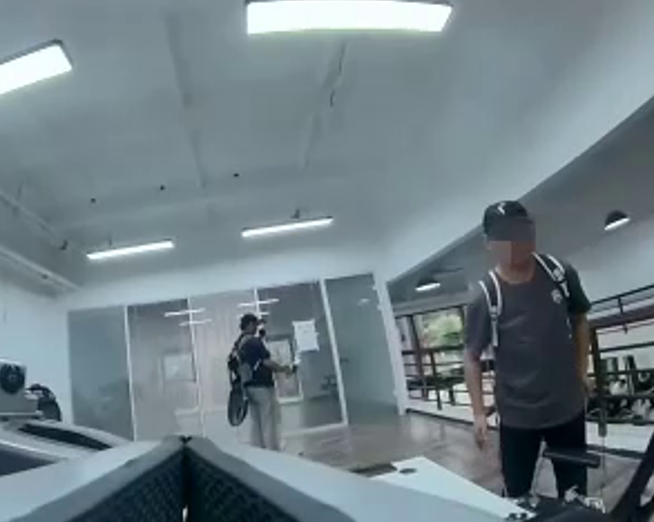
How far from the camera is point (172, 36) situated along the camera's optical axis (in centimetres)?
217.2

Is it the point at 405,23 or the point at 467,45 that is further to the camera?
the point at 467,45

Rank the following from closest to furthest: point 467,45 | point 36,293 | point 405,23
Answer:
point 405,23 < point 467,45 < point 36,293

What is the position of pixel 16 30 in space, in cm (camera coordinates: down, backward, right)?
(-177.3, -142.6, -201.1)

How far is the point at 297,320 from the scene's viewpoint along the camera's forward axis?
17.702 ft

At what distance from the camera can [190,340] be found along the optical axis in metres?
4.788

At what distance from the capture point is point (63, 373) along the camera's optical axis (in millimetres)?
3959

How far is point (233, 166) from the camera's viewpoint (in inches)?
165.32

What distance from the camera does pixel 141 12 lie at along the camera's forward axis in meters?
1.855

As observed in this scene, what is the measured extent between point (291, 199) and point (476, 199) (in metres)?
2.719

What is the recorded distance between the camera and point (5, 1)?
47.43 inches

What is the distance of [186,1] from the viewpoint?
1.937 meters

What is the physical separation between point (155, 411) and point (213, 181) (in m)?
3.587

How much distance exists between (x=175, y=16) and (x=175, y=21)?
42 millimetres

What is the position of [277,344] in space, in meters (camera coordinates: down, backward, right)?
(1.308, -5.190, -0.717)

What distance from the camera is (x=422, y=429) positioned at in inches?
169.31

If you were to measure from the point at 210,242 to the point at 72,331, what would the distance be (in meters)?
2.796

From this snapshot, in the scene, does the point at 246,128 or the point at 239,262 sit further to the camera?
the point at 239,262

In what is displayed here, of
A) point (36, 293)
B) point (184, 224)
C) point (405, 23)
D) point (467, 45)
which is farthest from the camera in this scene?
point (184, 224)

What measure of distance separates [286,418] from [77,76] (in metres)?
5.148

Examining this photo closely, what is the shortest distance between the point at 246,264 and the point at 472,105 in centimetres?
375.2

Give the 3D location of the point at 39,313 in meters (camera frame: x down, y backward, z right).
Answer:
(0.797, -3.647, -4.134)

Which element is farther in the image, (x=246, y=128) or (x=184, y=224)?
(x=184, y=224)
